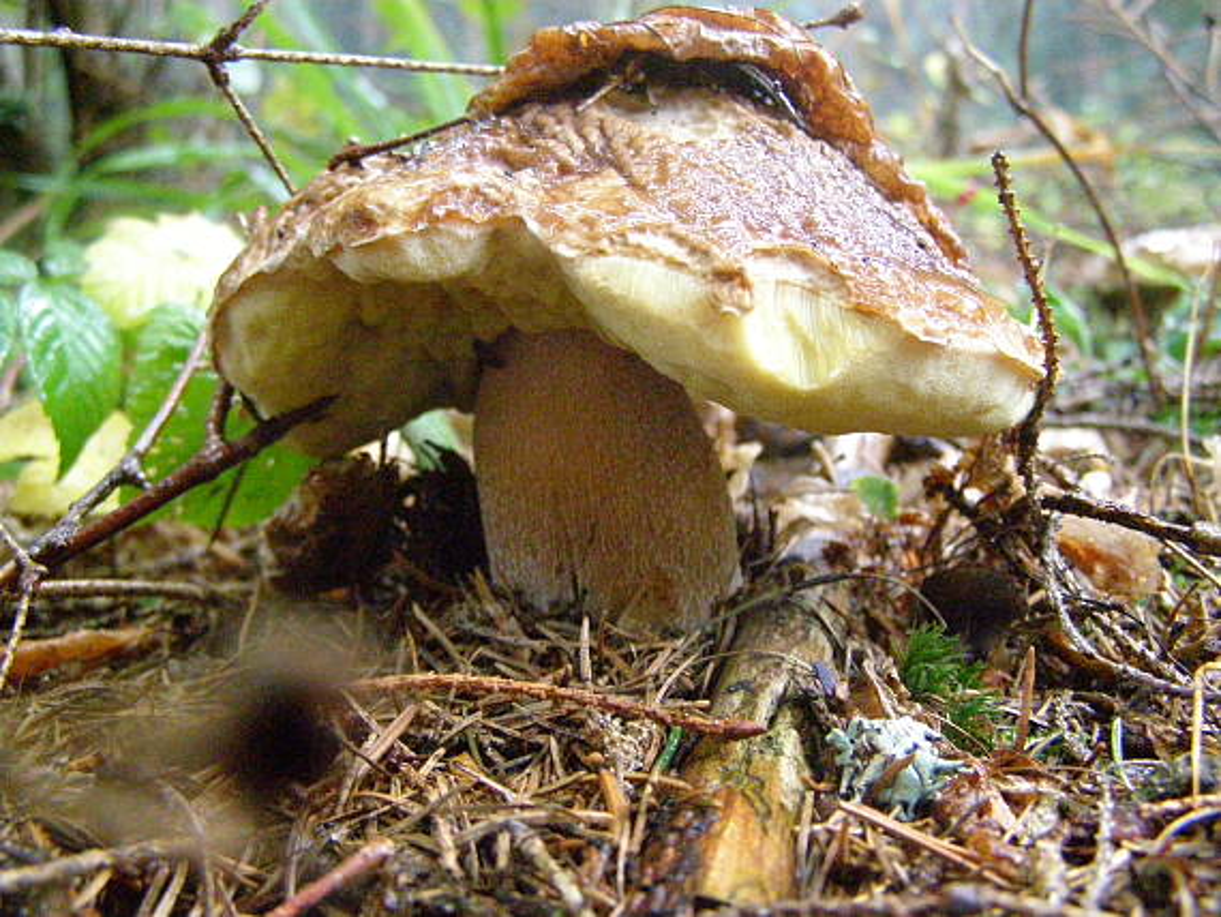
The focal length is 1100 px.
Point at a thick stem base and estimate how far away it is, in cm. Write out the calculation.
Location: (598, 483)
Edges: (502, 339), (692, 624)
Size in the image = √((692 − 502)² + (624 − 339)²) = 343 px
Physical size ≈ 6.0 cm
Distance = focal length × physical size / size in the image = 1100 × 6.0 / 343 = 19.2 cm
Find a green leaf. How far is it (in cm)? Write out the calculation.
Location: (191, 427)
Edges: (140, 328), (255, 521)
Size in the image = √((255 − 140)² + (521 − 328)²) = 225 px
Physical size ≈ 4.4 cm
Distance = focal length × physical size / size in the image = 1100 × 4.4 / 225 = 21.5 cm
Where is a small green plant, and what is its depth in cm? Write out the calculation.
Location: (952, 686)
Edges: (913, 633), (992, 746)
Size in the image = √((992 − 913)² + (746 − 633)²) = 138 px
Physical size ≈ 2.1 cm
Distance = focal length × physical size / size in the image = 1100 × 2.1 / 138 = 16.7 cm
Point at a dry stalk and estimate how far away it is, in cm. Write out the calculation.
Location: (558, 695)
Edges: (352, 682), (763, 729)
Size in the image = √((763 − 352)² + (729 − 682)²) = 414 px
Physical size ≈ 5.9 cm
Distance = focal length × physical size / size in the image = 1100 × 5.9 / 414 = 15.7 cm
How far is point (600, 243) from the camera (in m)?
0.143
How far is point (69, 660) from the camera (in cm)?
19.7
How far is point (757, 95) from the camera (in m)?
0.182
